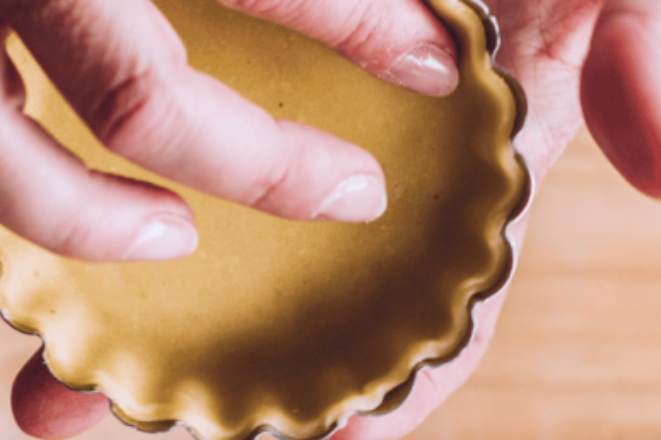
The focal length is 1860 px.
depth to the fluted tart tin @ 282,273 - 13.3 in.
